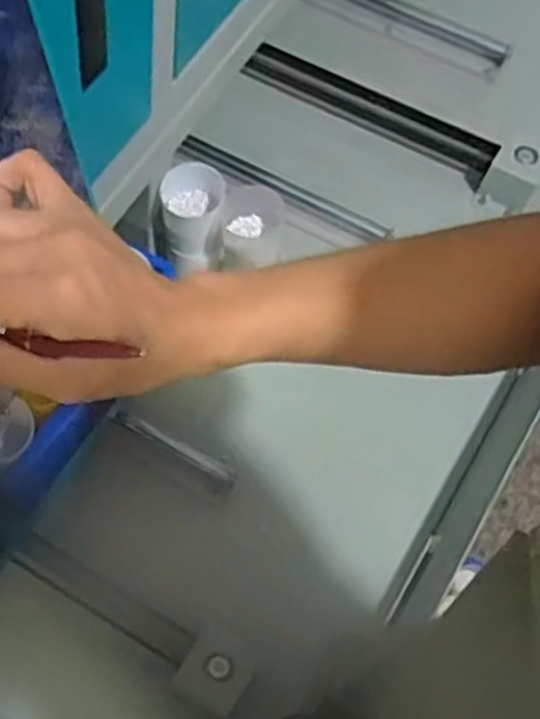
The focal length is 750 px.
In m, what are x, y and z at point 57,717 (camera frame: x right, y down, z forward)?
(-0.204, 0.342, 0.647)

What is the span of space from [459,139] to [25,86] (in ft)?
2.343

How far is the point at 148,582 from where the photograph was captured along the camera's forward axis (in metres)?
0.703

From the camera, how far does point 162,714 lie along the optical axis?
65.8cm

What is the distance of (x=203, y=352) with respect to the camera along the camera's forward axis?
0.362 metres

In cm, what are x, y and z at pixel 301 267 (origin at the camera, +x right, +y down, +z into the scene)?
(1.1, -4.1, 39.1)

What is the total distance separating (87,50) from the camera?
0.547 meters

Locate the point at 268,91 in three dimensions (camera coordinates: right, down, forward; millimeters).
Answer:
(-16, -328, 1061)

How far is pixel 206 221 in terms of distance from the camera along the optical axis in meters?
0.787

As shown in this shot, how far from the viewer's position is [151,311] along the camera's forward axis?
0.350 metres

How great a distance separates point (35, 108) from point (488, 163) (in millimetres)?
694

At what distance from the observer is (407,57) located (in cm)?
117.1

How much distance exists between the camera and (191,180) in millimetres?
795

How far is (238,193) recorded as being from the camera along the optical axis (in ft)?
2.629
